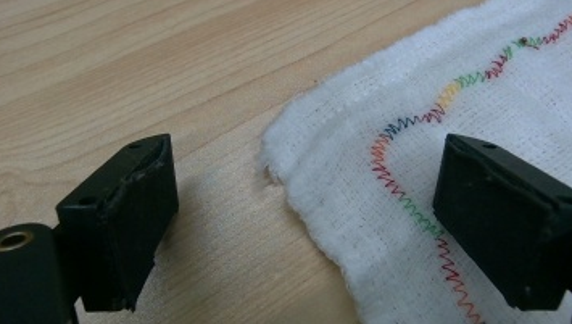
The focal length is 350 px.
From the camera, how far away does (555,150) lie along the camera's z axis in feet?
0.34

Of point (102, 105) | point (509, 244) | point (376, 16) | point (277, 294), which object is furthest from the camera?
point (376, 16)

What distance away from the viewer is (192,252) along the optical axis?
0.307 ft

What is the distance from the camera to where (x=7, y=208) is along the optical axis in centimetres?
9.7

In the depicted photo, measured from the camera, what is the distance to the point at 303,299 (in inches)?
3.52

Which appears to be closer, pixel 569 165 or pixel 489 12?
pixel 569 165

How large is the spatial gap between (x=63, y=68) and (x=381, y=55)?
11.1cm

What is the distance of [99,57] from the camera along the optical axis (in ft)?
0.40

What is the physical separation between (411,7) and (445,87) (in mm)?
39

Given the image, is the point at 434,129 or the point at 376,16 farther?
the point at 376,16

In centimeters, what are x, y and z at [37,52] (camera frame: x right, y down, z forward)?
(-8.8, -3.9, 12.1)

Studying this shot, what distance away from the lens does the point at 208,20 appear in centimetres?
13.0

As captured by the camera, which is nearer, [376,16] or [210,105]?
[210,105]

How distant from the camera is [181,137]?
0.11 m

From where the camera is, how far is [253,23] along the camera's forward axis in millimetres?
130

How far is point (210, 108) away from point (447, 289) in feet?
0.28

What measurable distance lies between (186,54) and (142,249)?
78mm

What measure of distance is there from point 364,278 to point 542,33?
0.396ft

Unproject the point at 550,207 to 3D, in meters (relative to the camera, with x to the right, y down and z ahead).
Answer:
(0.047, 0.008, 0.062)

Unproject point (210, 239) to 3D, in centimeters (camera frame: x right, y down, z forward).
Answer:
(-2.1, 2.1, 9.5)

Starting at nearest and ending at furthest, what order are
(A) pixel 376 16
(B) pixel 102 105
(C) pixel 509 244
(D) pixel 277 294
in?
(C) pixel 509 244 < (D) pixel 277 294 < (B) pixel 102 105 < (A) pixel 376 16

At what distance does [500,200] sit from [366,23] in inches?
3.42

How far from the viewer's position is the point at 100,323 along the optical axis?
0.09m
